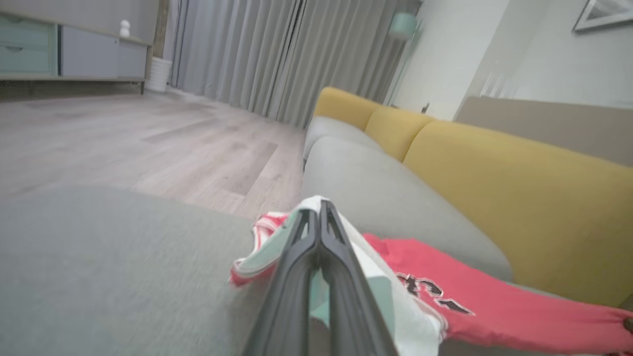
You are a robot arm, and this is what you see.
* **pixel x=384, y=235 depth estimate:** 0.6 m.
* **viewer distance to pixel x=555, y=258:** 0.6 m.
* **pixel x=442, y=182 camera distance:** 1.1 m.
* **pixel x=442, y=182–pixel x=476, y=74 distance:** 1.0 m.
